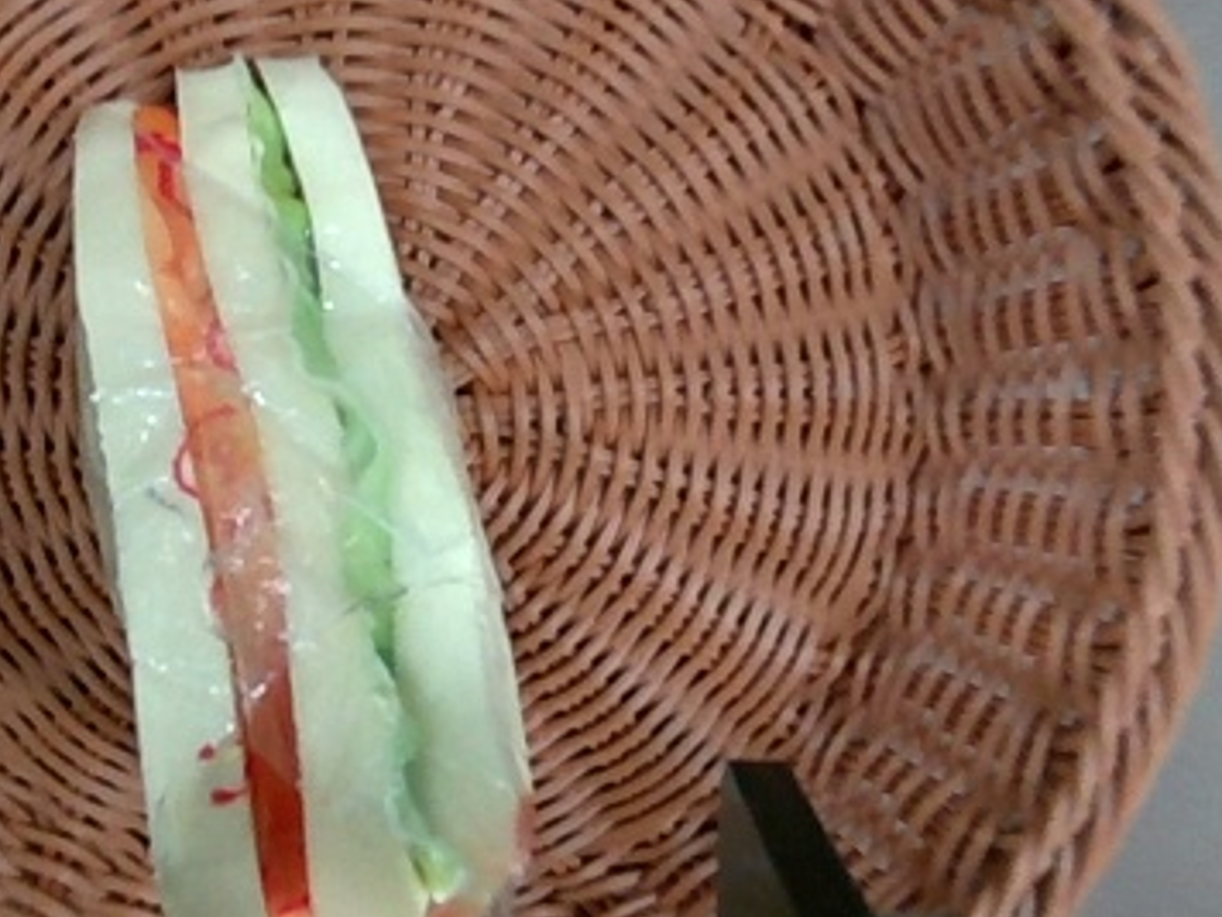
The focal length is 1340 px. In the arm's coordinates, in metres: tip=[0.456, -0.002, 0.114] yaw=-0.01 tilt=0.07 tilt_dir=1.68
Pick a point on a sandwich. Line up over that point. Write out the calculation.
Sandwich: pixel (300, 547)
Going straight down, the gripper lands at: (339, 784)
Offset right in the picture ≈ -0.006 m
Offset up in the picture ≈ 0.025 m
Picture right, in the arm's axes = (cos(yaw), sin(yaw)) = (cos(-0.01), sin(-0.01)) = (1.000, -0.010)
Picture up, in the arm's axes = (-sin(yaw), cos(yaw)) = (0.010, 1.000)
Move = offset right × picture right + offset up × picture up = -0.006 × (1.000, -0.010) + 0.025 × (0.010, 1.000) = (-0.006, 0.025) m
Goal = tip + move = (0.456, -0.002) + (-0.006, 0.025) = (0.450, 0.023) m
Length of the move = √((-0.006)² + 0.025²) = 0.026 m
Lined up already (within 0.02 m)? 0.026 ≥ 0.02, so no
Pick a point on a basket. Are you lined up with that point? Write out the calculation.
Basket: pixel (877, 204)
Going straight down, the gripper lands at: (339, 784)
Offset right in the picture ≈ 0.097 m
Offset up in the picture ≈ 0.071 m
Picture right, in the arm's axes = (cos(yaw), sin(yaw)) = (cos(-0.01), sin(-0.01)) = (1.000, -0.010)
Picture up, in the arm's axes = (-sin(yaw), cos(yaw)) = (0.010, 1.000)
Move = offset right × picture right + offset up × picture up = 0.097 × (1.000, -0.010) + 0.071 × (0.010, 1.000) = (0.098, 0.070) m
Goal = tip + move = (0.456, -0.002) + (0.098, 0.070) = (0.554, 0.068) m
Length of the move = √(0.098² + 0.070²) = 0.120 m
Lined up (within 0.02 m)? 0.120 ≥ 0.02, so no
